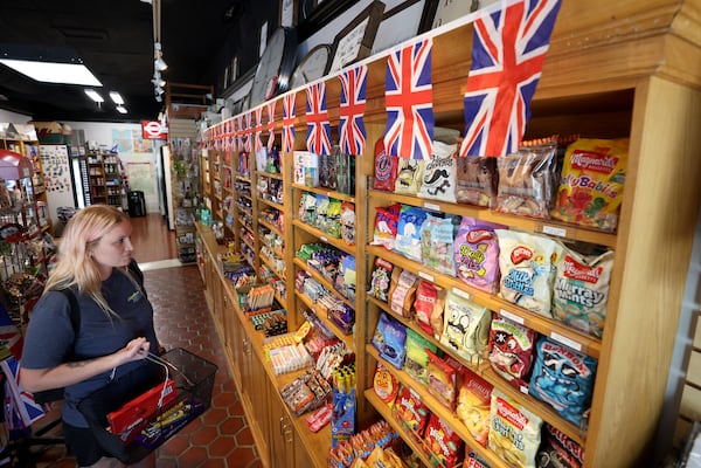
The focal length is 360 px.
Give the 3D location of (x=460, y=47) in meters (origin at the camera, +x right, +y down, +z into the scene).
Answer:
(0.31, -0.53, 1.01)

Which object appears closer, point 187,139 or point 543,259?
point 543,259

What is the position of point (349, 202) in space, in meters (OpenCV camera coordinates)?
(0.00, -0.18, 2.02)

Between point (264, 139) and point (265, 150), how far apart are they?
26 centimetres

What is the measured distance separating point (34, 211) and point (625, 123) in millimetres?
6343

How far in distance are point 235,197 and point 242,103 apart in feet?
4.07

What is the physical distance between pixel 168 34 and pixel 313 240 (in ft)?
18.5

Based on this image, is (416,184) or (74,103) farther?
(74,103)

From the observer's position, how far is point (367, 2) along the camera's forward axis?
86.7 inches

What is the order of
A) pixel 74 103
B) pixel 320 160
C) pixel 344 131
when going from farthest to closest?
pixel 74 103, pixel 320 160, pixel 344 131

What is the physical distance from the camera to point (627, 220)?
0.73 m

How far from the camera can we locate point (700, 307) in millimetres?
1009

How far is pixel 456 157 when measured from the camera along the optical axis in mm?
1245

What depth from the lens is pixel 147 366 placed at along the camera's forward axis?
2014 millimetres

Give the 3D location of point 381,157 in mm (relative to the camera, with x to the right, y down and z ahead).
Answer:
(141, -348, 1615)

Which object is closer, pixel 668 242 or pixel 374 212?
pixel 668 242

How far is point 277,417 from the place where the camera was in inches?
91.9

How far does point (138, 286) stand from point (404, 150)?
1771mm

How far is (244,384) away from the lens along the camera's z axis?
341 centimetres

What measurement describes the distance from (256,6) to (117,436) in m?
4.57

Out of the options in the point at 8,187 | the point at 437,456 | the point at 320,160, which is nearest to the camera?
the point at 437,456

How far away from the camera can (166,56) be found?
7.41 m

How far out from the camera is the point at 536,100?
0.89m
